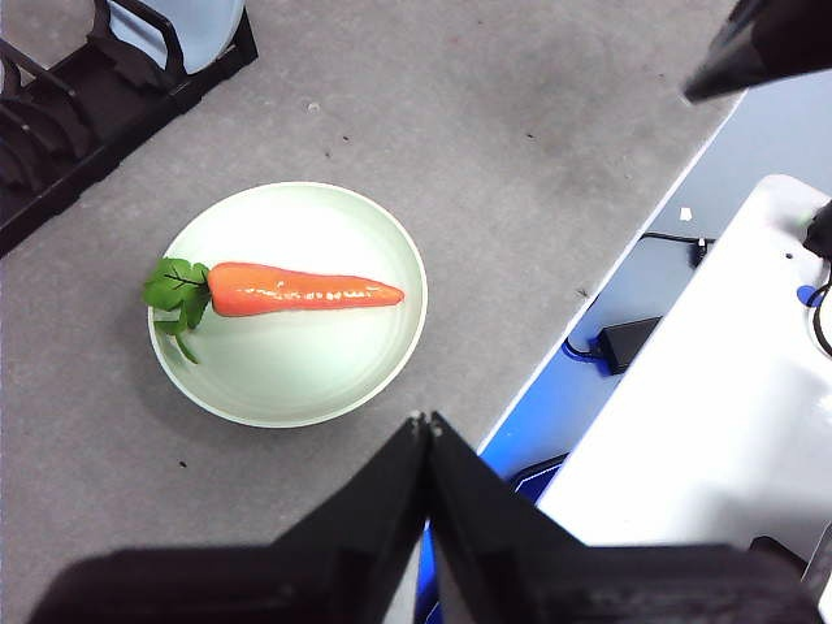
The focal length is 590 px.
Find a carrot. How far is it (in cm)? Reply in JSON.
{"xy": [247, 289], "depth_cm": 42.1}
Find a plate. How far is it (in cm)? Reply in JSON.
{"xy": [299, 367], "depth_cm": 43.3}
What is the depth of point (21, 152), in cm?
48.1
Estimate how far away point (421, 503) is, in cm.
11.4
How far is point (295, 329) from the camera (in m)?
0.45
